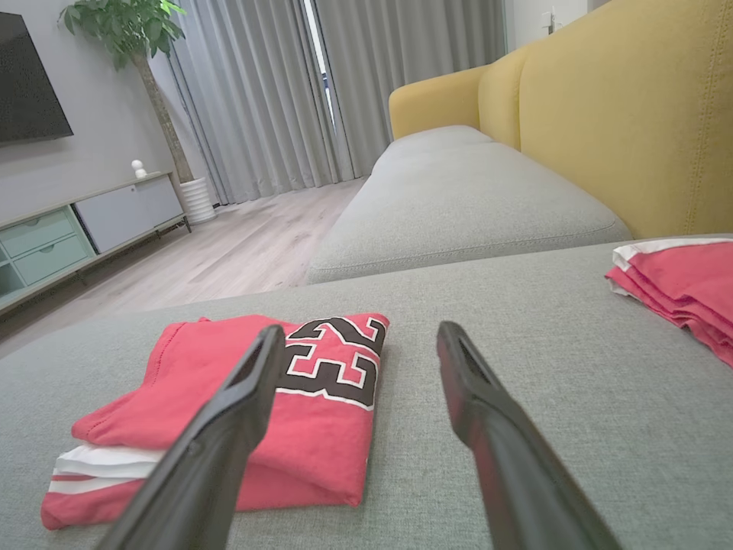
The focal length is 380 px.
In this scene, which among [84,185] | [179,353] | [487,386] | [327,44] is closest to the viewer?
[487,386]

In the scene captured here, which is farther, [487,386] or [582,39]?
[582,39]

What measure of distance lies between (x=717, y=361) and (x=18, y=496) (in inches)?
18.84

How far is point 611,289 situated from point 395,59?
350.9 centimetres

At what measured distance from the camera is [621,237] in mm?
586

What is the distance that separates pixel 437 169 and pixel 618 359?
2.955ft

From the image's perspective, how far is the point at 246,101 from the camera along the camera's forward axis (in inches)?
142.60

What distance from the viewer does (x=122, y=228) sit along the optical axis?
2.371 m

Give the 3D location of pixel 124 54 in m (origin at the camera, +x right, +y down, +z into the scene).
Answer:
(-1.881, -1.713, 2.933)

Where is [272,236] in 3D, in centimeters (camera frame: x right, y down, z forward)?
(-59.2, -24.0, 237.0)

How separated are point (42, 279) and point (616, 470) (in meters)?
2.458

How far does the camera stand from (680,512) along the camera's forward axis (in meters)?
0.157

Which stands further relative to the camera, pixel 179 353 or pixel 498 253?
pixel 498 253

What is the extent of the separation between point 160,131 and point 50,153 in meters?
1.127

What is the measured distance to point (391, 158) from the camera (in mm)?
1727

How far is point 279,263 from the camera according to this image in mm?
1811

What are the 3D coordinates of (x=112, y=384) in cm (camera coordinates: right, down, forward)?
(-24.4, 10.5, 34.3)

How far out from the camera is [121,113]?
294.7 centimetres

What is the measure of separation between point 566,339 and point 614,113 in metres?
0.591

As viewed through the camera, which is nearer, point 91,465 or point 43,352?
point 91,465

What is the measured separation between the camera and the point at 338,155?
3.695 meters

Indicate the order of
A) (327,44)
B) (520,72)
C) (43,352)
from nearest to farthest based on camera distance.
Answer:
(43,352), (520,72), (327,44)

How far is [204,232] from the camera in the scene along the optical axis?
2.918 metres
